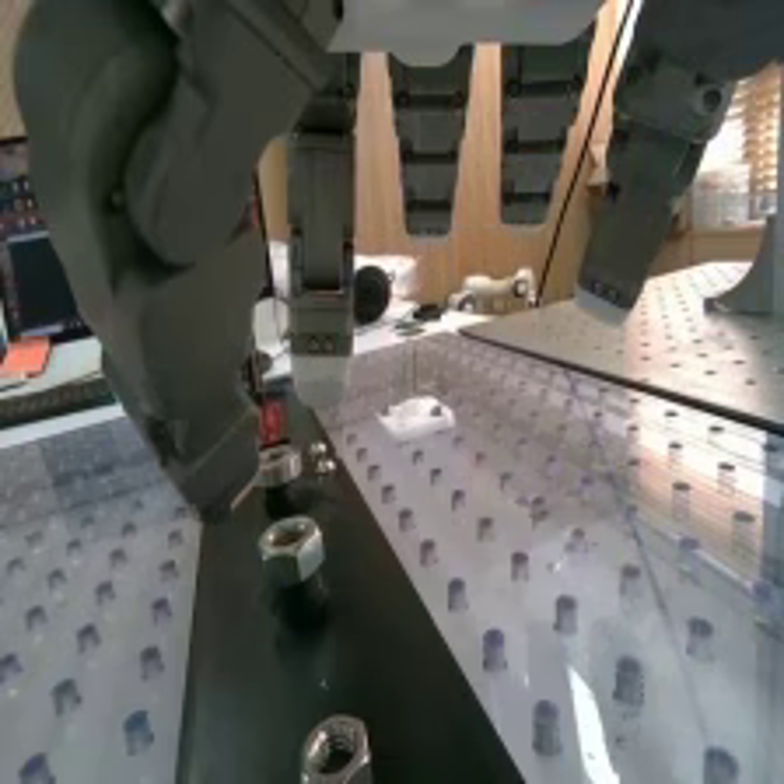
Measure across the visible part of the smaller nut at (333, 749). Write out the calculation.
Physical size ≈ 1.3 cm
Endpoints: (302, 749), (369, 749)
Size in pixels = 369 − 302 = 67 px
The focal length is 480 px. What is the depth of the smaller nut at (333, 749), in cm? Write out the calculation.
Distance = focal length × physical size / size in pixels = 480 × 1.3 / 67 = 9.3 cm
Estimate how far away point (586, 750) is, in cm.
10.6
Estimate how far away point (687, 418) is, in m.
0.242
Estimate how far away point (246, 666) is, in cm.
13.4
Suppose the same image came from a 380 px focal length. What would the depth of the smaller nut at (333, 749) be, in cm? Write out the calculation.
Distance = focal length × physical size / size in pixels = 380 × 1.3 / 67 = 7.4 cm
